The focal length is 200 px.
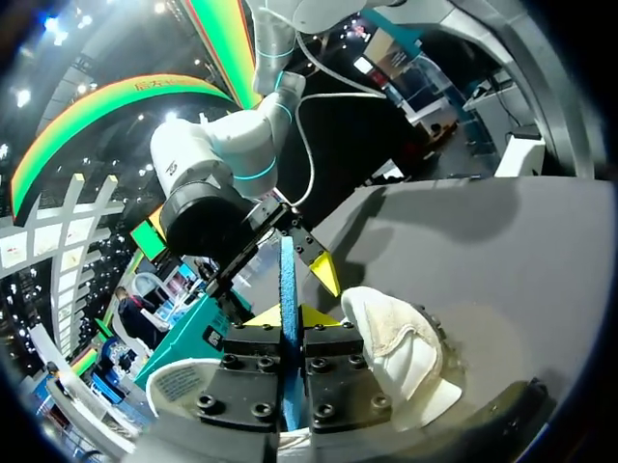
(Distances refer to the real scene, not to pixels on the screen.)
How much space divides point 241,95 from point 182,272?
5.84 m

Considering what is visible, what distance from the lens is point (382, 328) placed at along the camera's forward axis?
3.53 inches

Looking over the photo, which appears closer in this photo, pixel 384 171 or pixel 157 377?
pixel 157 377

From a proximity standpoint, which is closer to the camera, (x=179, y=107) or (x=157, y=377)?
(x=157, y=377)

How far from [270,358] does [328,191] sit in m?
2.17

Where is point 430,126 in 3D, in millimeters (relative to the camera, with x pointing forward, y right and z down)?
(3086, 2578, -2051)

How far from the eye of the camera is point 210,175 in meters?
0.23

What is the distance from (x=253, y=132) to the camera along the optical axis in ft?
0.97

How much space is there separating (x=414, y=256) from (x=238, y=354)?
0.27m

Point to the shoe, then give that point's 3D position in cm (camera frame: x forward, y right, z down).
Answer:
(400, 346), at (8.3, 5.1, 6.0)

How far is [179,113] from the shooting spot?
397.8cm

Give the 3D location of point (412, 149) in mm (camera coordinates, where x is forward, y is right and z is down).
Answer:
(2525, 1656, -1194)

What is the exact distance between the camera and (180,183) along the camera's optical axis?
0.21 metres

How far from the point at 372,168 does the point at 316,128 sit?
0.80 meters

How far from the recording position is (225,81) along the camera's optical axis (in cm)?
412.5

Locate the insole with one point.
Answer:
[289,276]

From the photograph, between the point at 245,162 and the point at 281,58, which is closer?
the point at 245,162

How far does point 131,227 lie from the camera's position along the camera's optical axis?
17.952 ft

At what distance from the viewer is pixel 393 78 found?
3757 millimetres
